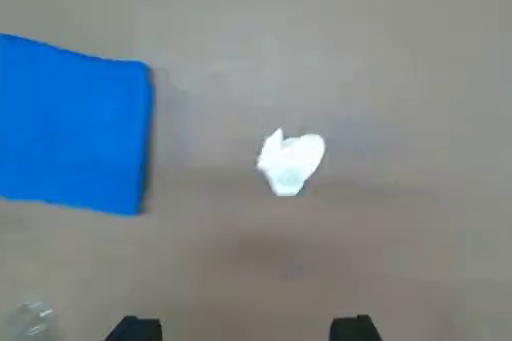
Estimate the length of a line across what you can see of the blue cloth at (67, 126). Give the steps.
Physical span: about 18.3 cm
Endpoints: (57, 203), (77, 53)
Apparent span = sqrt((77 - 57)^2 + (203 - 53)^2) = 151 px
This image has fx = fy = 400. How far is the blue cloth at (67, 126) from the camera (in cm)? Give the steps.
Depth = focal length * physical span / apparent span = 400 * 18.3 / 151 = 48.5 cm
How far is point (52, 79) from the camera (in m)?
0.460
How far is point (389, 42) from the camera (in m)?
0.476
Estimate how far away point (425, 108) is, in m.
0.492
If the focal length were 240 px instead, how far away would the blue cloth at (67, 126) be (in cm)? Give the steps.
Depth = focal length * physical span / apparent span = 240 * 18.3 / 151 = 29.1 cm
